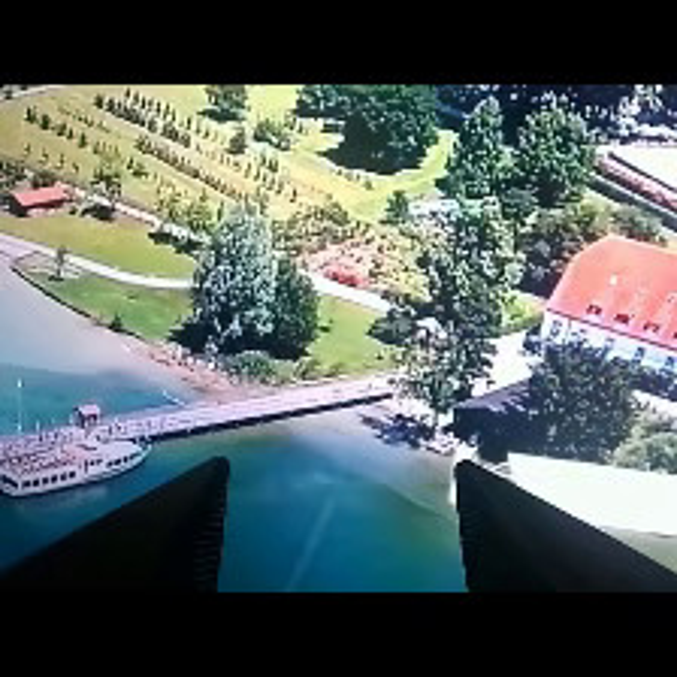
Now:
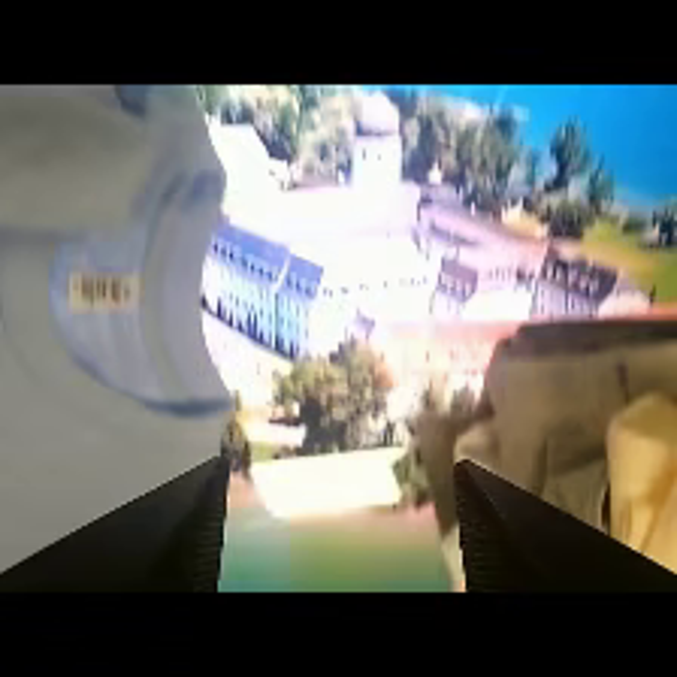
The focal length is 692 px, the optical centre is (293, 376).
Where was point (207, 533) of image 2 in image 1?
on the gripper
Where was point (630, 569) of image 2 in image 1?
on the gripper
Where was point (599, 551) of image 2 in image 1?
on the gripper
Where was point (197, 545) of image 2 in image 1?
on the gripper
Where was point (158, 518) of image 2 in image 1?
on the gripper
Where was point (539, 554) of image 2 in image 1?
on the gripper
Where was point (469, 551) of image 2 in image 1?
on the gripper
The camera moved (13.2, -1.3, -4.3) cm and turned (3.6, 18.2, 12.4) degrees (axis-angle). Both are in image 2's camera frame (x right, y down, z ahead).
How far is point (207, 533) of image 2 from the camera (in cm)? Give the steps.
In image 1: it moves with the camera, so can't triangulate
Depth by eye: about 14.6 cm
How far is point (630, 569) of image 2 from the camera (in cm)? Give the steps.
In image 1: it moves with the camera, so can't triangulate
Depth by eye: about 10.6 cm
